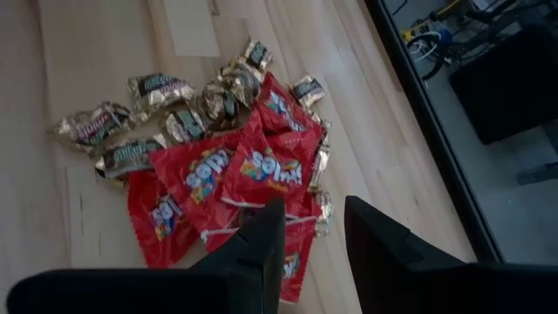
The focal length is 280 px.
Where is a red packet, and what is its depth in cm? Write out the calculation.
Pixel: (166, 230)
Opposite edges: (142, 171), (177, 261)
Size in the image = √((177 - 142)² + (261 - 171)²) = 97 px
Actual size ≈ 6.5 cm
Depth = focal length · actual size / size in the image = 280 · 6.5 / 97 = 18.8 cm
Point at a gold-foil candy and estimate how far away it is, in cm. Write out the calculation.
Pixel: (159, 90)
Opposite edges: (133, 100), (181, 79)
Size in the image = √((181 - 133)² + (100 - 79)²) = 52 px
Actual size ≈ 4.0 cm
Depth = focal length · actual size / size in the image = 280 · 4.0 / 52 = 21.5 cm
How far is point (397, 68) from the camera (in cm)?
39.4
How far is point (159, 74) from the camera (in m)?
0.219
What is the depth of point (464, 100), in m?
2.130
